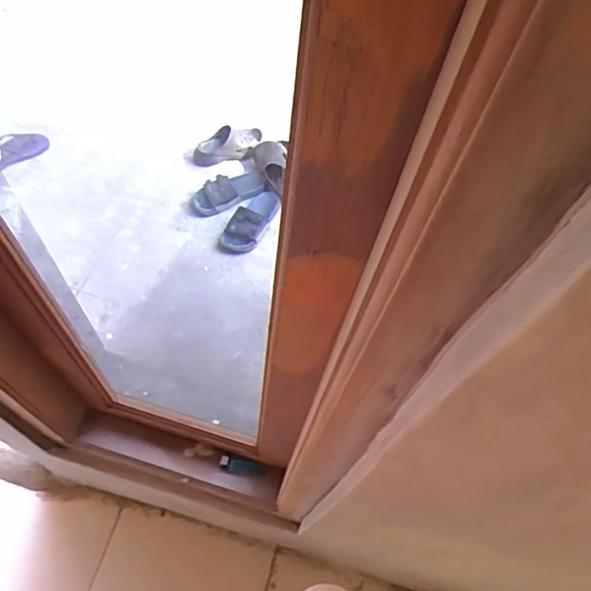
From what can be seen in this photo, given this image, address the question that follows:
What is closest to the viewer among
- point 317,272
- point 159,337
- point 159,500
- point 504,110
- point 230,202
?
point 504,110

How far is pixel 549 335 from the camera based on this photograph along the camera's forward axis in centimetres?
16.9

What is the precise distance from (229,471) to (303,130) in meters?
0.784

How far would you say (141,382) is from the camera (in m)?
1.358

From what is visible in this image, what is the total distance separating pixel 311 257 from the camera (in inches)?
13.06

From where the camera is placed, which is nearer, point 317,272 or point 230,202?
point 317,272

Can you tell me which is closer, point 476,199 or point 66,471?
point 476,199

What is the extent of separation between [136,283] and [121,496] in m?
0.608

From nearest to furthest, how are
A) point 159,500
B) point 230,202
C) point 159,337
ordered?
point 159,500
point 159,337
point 230,202

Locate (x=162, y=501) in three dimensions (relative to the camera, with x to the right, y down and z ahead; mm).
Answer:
(-334, 518, 1305)

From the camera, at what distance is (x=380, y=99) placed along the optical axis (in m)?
0.223

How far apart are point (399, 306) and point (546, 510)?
0.218 m

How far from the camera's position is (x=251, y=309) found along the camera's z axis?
1402mm

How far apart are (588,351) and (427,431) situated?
12.1 centimetres

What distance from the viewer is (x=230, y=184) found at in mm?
1637

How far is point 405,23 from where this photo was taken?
0.191 m

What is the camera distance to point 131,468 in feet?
3.089

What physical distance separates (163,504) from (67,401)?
1.895ft

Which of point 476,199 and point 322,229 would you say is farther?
point 322,229

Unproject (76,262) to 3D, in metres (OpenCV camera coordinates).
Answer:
(-0.661, -0.101, 1.571)

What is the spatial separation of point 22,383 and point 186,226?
1.002m

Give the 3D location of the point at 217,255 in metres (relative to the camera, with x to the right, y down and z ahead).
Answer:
(-0.236, -0.121, 1.575)

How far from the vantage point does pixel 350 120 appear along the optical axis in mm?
235
